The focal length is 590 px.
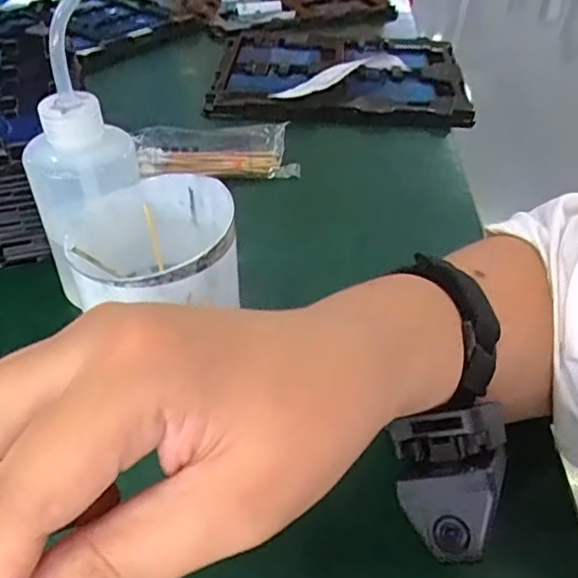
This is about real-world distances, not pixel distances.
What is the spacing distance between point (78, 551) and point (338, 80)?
1.747 ft

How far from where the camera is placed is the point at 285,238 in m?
0.511

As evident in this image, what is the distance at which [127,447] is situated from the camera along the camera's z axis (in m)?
0.127

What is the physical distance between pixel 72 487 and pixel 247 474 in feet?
0.125

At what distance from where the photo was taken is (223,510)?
13.4 cm

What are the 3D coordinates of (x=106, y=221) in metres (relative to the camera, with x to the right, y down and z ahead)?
(-0.102, -0.037, 0.328)

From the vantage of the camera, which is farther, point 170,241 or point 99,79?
point 99,79

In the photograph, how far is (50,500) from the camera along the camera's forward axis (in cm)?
12.0

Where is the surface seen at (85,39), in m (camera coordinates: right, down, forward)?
(-0.241, -0.295, 0.697)

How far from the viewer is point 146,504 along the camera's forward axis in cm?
13.6

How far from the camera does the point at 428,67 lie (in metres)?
0.636

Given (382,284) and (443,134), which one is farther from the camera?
(443,134)

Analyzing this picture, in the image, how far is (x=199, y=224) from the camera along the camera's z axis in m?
0.342

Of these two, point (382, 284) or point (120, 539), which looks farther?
point (382, 284)

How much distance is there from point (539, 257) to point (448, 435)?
119 mm

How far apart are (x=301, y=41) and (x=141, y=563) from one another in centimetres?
66.5

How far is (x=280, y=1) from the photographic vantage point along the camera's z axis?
30.13 inches

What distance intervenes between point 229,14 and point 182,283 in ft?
1.991

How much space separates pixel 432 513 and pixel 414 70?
0.545m

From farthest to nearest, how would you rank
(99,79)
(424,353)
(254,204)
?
(99,79) → (254,204) → (424,353)

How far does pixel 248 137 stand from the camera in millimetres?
513

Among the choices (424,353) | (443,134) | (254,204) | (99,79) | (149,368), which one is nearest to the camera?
(149,368)

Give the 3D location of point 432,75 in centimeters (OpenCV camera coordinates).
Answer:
(15.3, -22.8, 62.8)
